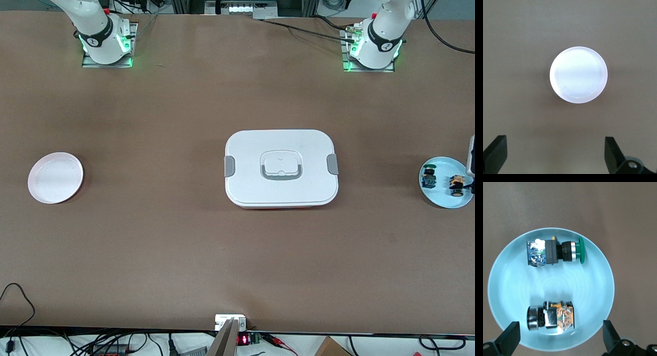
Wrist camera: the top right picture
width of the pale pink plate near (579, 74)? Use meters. 0.186
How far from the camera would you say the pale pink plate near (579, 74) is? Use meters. 0.545
